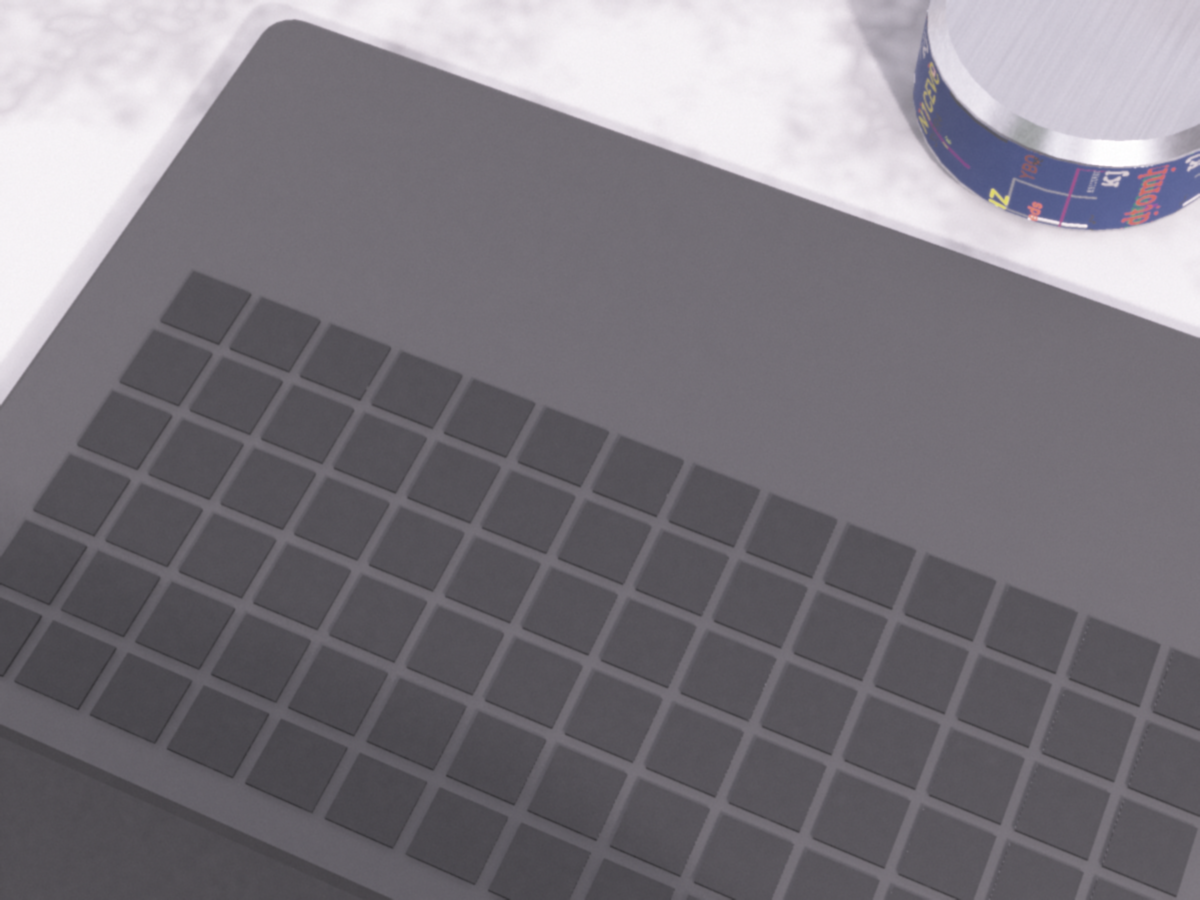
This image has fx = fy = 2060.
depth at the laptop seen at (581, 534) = 46.5 cm.
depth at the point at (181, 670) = 44.9 cm.
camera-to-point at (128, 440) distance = 47.7 cm.
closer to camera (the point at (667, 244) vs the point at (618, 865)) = The point at (618, 865).
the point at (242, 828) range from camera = 43.0 cm.
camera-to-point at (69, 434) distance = 47.9 cm.
